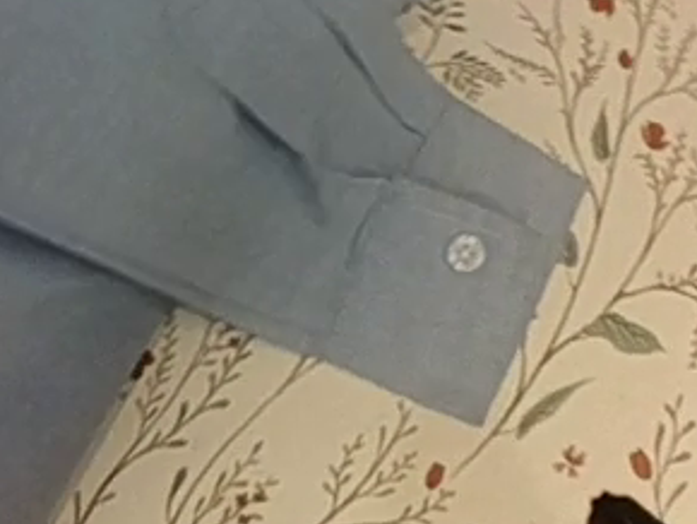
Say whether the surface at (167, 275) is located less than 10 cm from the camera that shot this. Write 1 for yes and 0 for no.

0

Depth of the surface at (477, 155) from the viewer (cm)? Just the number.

27

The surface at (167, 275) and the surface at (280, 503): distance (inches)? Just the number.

3

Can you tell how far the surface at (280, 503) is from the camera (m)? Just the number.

0.24

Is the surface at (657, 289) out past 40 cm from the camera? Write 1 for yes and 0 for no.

0

